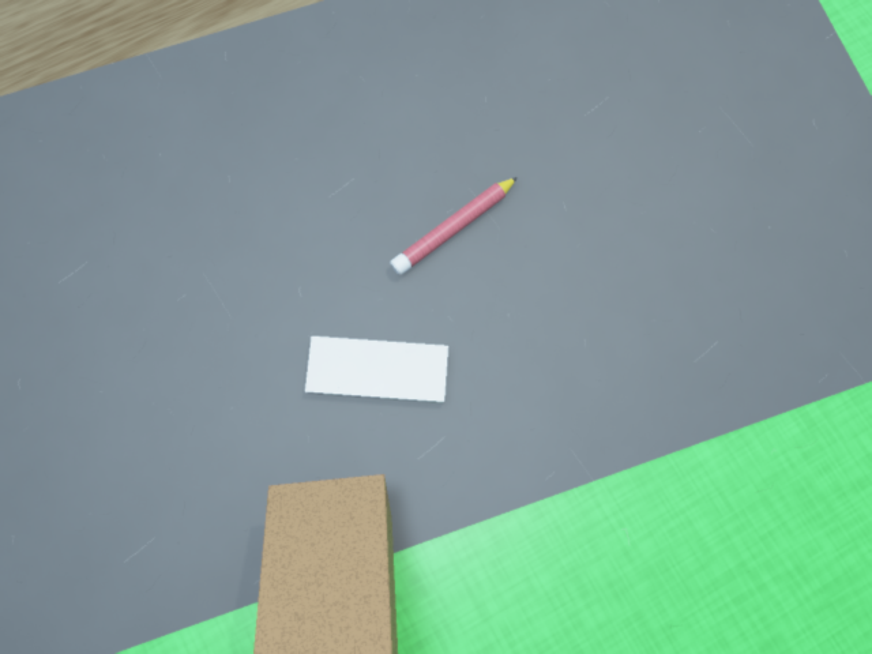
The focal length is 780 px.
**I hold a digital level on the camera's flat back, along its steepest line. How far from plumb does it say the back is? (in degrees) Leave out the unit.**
75

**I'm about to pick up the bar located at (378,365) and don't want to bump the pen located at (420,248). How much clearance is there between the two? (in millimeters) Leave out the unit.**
41

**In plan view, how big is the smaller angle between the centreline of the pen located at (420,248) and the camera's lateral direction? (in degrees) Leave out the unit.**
39

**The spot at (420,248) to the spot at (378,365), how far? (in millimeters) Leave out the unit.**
73

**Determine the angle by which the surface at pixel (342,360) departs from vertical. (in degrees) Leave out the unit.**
90

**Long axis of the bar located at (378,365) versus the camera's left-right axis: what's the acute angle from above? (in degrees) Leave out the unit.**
4

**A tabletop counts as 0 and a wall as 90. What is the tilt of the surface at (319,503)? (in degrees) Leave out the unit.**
32

